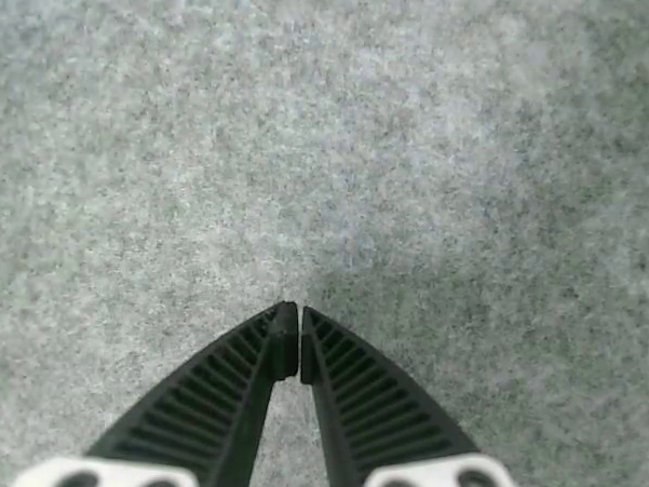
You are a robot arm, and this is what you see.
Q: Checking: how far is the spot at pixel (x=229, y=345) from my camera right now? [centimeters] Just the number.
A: 11.0
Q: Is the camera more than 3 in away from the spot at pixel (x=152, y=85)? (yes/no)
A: yes
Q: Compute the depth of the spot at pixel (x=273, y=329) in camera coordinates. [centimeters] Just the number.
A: 11.5
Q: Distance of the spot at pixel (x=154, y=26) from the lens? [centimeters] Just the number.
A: 15.3
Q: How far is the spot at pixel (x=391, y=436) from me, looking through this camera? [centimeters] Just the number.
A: 8.3
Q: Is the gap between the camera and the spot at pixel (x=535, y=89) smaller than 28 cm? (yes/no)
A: yes
